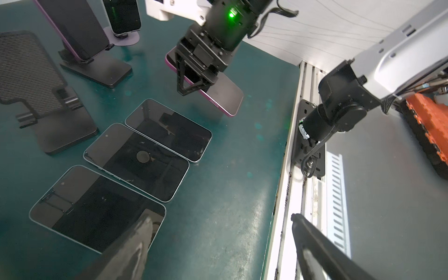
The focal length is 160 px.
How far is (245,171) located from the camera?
0.287 meters

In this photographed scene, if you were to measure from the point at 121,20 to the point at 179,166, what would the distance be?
33.0 cm

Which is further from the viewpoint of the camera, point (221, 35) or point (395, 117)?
point (395, 117)

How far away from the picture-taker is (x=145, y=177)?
0.237 metres

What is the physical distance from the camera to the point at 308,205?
282 millimetres

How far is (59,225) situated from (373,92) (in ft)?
1.491

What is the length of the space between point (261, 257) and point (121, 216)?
19.9 centimetres

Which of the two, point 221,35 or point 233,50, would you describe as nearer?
point 221,35

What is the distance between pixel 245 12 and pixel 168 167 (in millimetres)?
227

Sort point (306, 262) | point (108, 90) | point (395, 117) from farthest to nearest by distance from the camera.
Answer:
point (395, 117)
point (108, 90)
point (306, 262)

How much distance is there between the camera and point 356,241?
0.878 feet

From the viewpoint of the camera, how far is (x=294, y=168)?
31.4 centimetres

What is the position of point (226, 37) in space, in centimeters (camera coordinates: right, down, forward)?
(0.7, -11.7, 20.5)

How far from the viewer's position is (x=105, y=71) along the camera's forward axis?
1.051 ft

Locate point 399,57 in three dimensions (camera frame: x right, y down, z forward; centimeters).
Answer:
(23.4, -9.3, 20.4)

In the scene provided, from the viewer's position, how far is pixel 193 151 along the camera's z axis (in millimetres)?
279

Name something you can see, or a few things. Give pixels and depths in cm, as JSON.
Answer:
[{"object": "rail", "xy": [313, 205], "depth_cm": 28.1}]

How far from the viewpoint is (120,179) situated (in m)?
0.228
